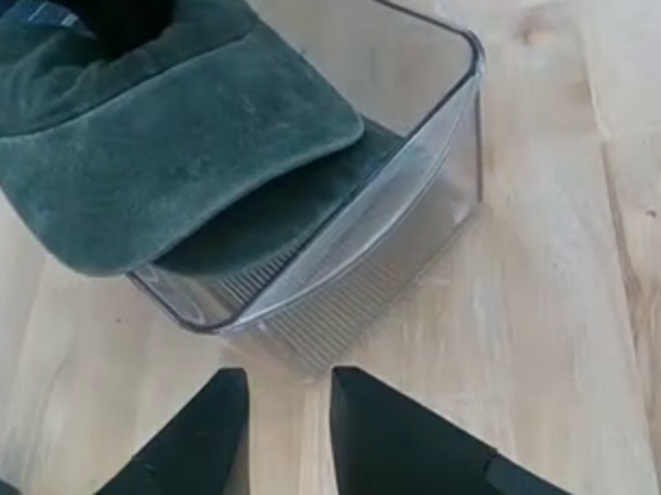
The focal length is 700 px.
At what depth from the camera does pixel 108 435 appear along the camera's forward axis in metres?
0.356

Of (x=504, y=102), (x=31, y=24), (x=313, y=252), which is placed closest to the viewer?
(x=313, y=252)

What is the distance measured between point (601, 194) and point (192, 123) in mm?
188

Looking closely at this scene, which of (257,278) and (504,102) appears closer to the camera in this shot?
(257,278)

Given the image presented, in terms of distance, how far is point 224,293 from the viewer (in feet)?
0.863

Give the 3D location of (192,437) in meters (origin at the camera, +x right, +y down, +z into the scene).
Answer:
(-0.016, 0.021, 0.077)

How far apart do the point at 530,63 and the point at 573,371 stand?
0.170 metres

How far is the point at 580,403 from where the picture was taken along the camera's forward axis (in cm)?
29.4

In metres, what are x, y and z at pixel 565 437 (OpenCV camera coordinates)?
(0.090, 0.075, 0.289)

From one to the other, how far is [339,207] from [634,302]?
136 millimetres

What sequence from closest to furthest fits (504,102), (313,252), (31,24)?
(313,252) → (31,24) → (504,102)

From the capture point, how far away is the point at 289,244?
270 mm

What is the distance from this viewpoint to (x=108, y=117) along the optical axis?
0.274 m

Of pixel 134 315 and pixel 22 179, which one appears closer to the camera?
pixel 22 179

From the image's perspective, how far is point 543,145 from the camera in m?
0.360

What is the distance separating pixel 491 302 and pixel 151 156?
0.164 m

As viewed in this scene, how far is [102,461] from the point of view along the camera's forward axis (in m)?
0.349

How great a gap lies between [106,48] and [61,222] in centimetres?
8.4

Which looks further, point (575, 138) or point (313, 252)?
point (575, 138)

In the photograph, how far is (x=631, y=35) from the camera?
1.231 feet

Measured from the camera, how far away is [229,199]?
0.257 m

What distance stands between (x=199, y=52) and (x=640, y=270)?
0.205 metres

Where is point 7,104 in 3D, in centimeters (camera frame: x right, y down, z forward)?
(-14.4, -6.4, 29.4)
